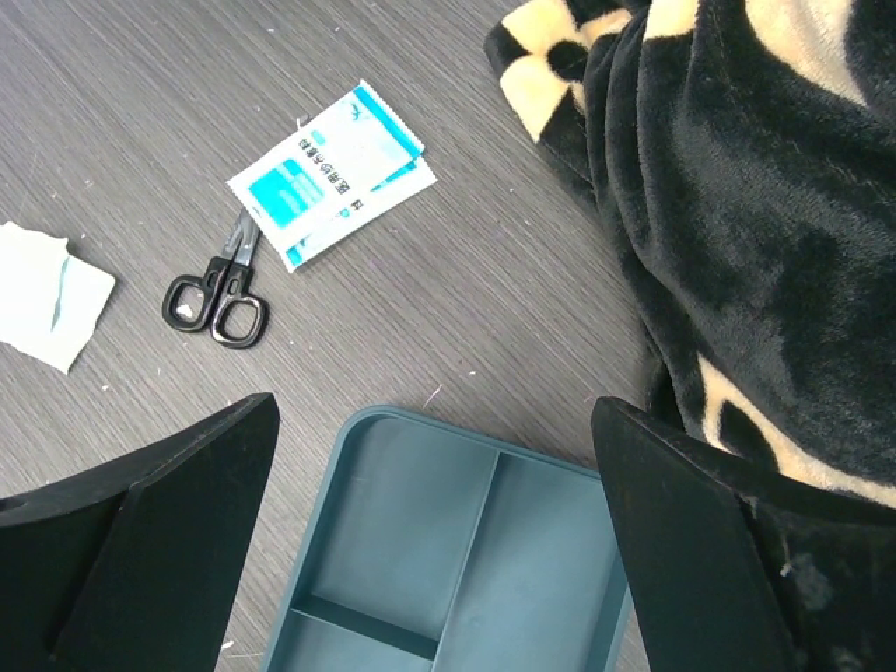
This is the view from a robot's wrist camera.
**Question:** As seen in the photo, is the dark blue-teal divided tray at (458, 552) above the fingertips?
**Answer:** no

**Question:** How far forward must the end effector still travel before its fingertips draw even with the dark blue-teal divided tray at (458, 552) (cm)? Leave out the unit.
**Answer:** 1.8

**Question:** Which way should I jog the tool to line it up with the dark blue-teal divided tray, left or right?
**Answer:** right

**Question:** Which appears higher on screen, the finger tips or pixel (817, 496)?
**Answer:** the finger tips

